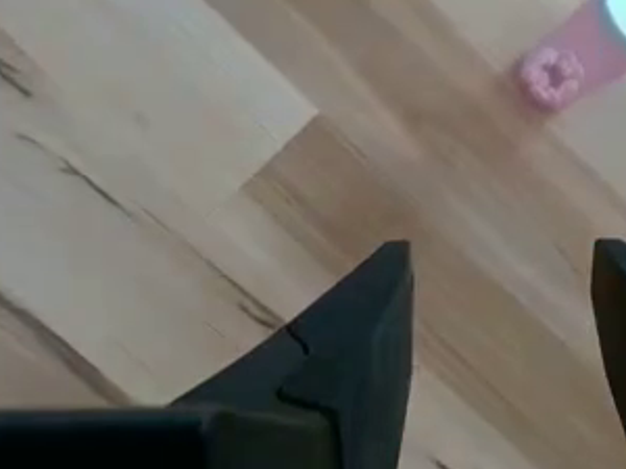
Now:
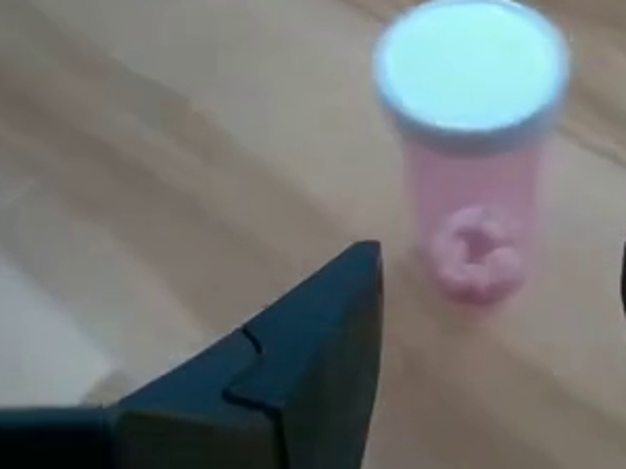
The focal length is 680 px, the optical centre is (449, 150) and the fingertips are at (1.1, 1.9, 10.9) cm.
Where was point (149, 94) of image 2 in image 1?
out of view
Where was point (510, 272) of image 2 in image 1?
[570, 94]
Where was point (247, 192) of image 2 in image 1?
[399, 0]
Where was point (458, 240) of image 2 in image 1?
[544, 71]
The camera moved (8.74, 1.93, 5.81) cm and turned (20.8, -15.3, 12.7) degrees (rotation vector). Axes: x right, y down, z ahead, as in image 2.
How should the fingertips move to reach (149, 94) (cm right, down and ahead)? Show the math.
Same point in image 1: out of view, so can't triangulate
Depth by eye ~ 17.6 cm
Right of the camera = (x - centre x) * depth / focal length = (149 - 449) * 17.6 / 680 = -7.8 cm
Down from the camera = (y - centre y) * depth / focal length = (94 - 150) * 17.6 / 680 = -1.4 cm
Offset = (right, down, depth) - fingertips = (-7.8, -1.4, 17.6) - (1.1, 1.9, 10.9) = (-8.9, -3.3, 6.7) cm
Between the fingers? no
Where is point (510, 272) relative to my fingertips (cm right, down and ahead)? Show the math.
Same point in image 1: (570, 94)
Lens distortion: small
Corrected for the turn = (570, 94) rotated by (-20.8, 15.3, -12.7) degrees = (791, 301)
Disparity in x = 791 - 510 = 281 px
Pixels from centre = 791 - 449 = 342 px
Depth = (focal length * move right - pixels from centre * move ahead) / disparity = (680 * 8.74 - 342 * 5.81) / 281 = (5943.2 - 1987.02) / 281 = 3956.18 / 281 = 14.1 cm
Right of the camera = (x - centre x) * depth / focal length = (510 - 449) * 14.1 / 680 = 1.3 cm
Down from the camera = (y - centre y) * depth / focal length = (272 - 150) * 14.1 / 680 = 2.5 cm
Offset = (right, down, depth) - fingertips = (1.3, 2.5, 14.1) - (1.1, 1.9, 10.9) = (0.2, 0.6, 3.2) cm
Between the fingers? no
